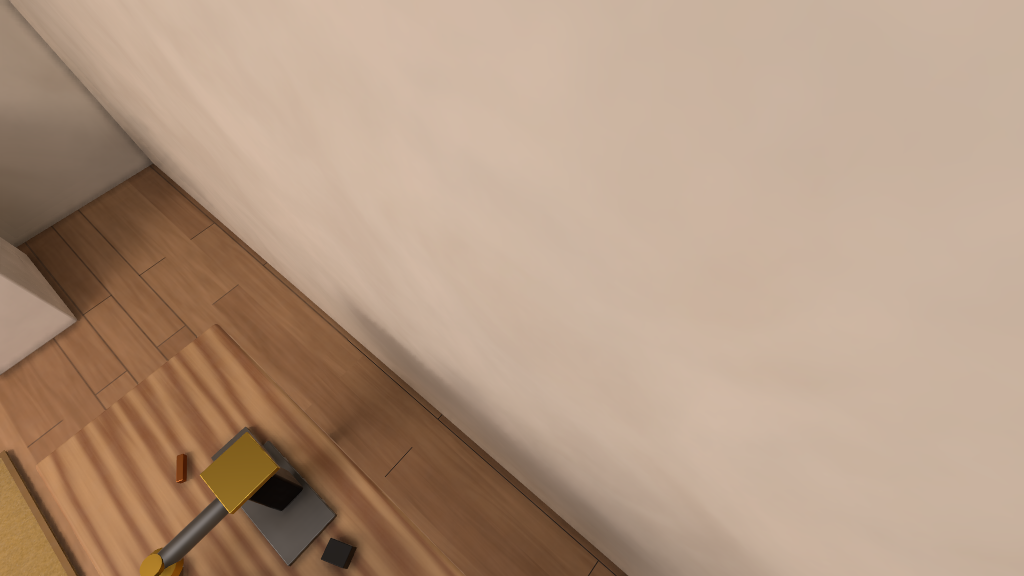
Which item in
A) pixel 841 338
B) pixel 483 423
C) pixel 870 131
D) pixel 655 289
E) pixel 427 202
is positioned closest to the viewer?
pixel 870 131

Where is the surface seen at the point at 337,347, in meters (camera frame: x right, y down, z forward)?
(-0.753, 0.257, 2.124)

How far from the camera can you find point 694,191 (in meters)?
0.317

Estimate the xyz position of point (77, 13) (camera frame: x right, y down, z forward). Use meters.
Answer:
(-1.127, -0.712, 1.277)

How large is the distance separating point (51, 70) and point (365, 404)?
2.167m

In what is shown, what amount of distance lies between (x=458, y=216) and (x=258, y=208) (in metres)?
1.158

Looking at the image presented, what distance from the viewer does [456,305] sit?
2.719 feet

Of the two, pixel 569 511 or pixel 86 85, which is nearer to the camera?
pixel 569 511

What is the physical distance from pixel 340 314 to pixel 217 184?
0.620 metres

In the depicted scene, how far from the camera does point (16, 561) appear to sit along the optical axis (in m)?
1.718

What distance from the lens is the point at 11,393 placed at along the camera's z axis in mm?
2090

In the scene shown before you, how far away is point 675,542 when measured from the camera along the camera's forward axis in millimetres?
938

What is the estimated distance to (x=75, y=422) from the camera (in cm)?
200.3

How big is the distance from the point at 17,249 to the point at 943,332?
136.40 inches

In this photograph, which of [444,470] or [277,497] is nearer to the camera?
[277,497]

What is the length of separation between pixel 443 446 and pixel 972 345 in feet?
5.837

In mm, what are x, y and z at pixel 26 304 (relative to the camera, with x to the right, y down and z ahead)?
(-2042, 69, 2070)

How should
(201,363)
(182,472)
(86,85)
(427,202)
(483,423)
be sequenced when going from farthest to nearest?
(86,85) > (483,423) > (201,363) > (182,472) > (427,202)

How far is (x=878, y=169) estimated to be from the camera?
0.234 meters

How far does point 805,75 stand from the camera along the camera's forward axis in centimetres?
22.7

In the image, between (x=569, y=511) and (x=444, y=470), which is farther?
(x=444, y=470)

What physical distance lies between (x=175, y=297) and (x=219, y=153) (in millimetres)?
1357

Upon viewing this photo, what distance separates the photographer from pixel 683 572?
3.488 ft
